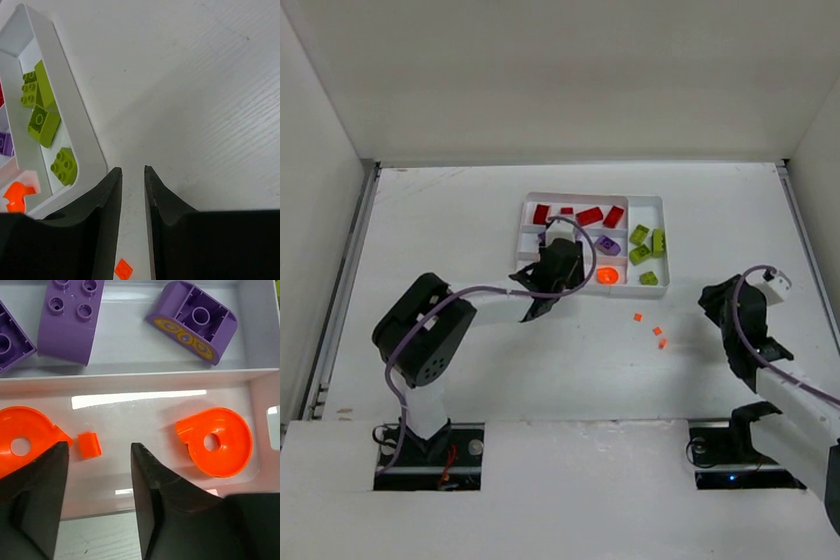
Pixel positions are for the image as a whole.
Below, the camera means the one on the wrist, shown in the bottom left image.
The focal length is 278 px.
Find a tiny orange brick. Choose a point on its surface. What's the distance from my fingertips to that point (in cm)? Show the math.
Where the fingertips would meet: pixel (102, 448), depth: about 14.9 cm
Tiny orange brick: pixel (89, 445), depth: about 17.6 cm
Ahead = object depth - fingertip depth = 17.6 - 14.9 = 2.7 cm
Right of the fingertips: about -1.0 cm
Down from the fingertips: about 0.1 cm
Distance = sqrt(ahead^2 + right^2 + down^2) = sqrt(2.7^2 + (-1.0)^2 + 0.1^2) = 2.9 cm
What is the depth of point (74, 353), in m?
0.16
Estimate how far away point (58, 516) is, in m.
0.13
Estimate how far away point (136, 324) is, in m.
0.20
